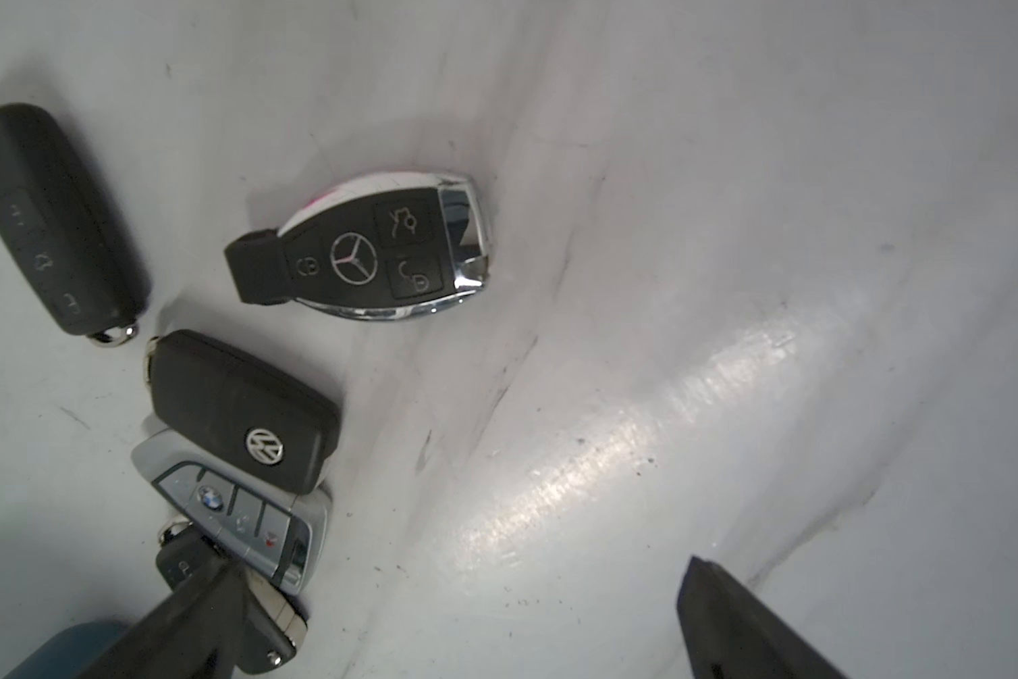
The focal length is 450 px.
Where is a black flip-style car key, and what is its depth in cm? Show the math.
Pixel: (226, 400)
Endpoints: (147, 361), (329, 455)
Apparent span = √((329 − 147)² + (455 − 361)²) = 205 px
Real span ≈ 6.5 cm
Distance = focal length × real span / apparent span = 450 × 6.5 / 205 = 14.3 cm
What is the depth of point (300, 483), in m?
0.142
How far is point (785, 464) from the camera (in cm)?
12.4
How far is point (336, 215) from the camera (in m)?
0.113
